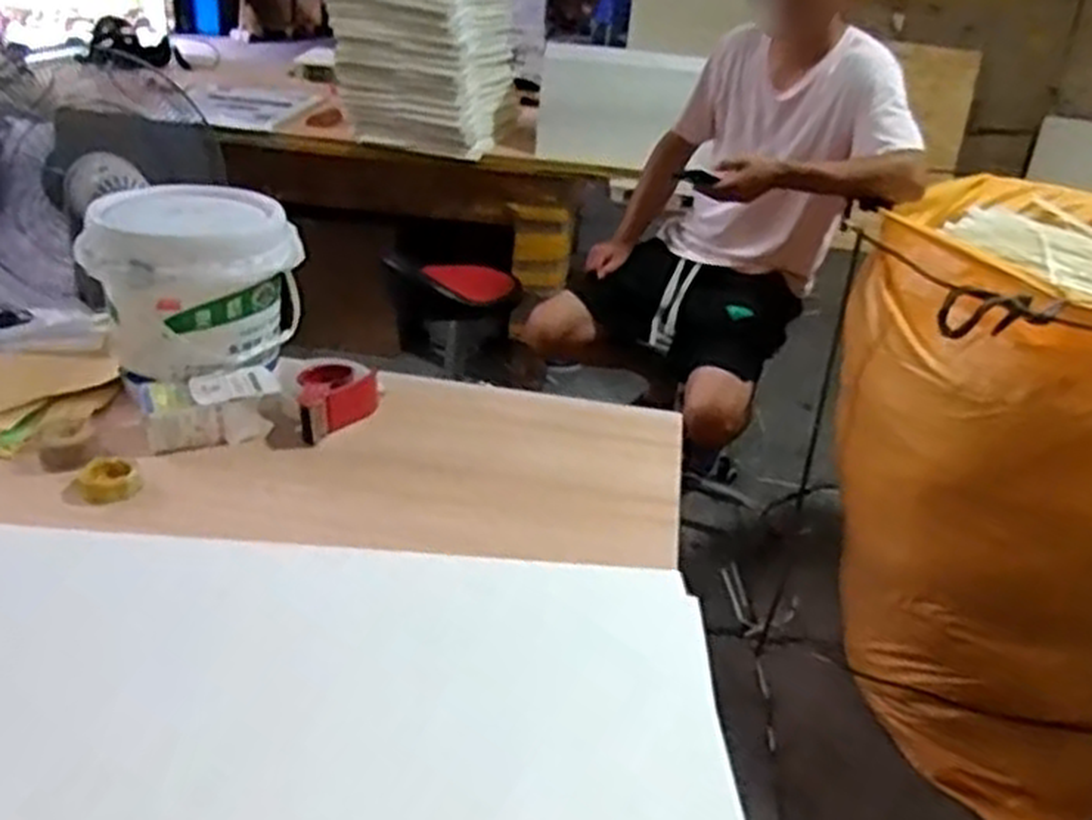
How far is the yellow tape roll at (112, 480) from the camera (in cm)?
114.5
